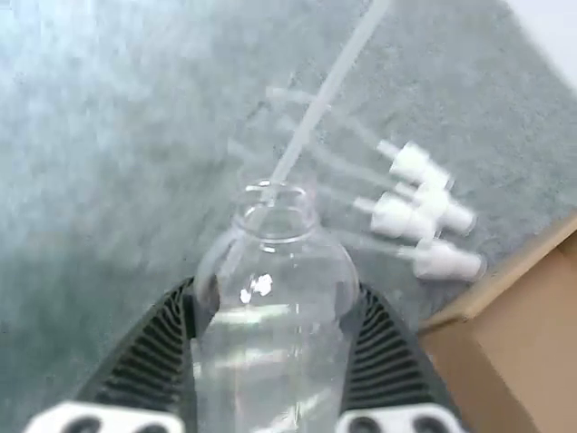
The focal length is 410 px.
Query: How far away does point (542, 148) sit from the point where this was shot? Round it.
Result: Approx. 33cm.
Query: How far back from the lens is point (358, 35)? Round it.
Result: Approx. 34cm.
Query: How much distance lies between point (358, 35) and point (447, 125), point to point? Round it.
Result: Approx. 10cm.
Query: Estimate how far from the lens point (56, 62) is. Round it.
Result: Approx. 26cm.
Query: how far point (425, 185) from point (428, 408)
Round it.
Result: Approx. 22cm.
